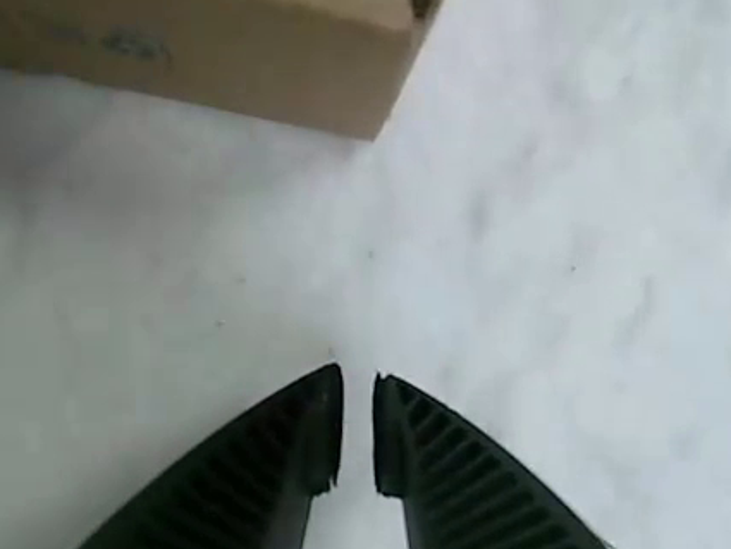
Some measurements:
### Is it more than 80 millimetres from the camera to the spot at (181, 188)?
yes

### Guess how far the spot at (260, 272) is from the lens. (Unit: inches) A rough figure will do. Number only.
6

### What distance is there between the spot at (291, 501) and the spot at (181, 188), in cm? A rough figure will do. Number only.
7

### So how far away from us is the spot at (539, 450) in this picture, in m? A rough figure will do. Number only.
0.16

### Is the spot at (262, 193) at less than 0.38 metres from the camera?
yes

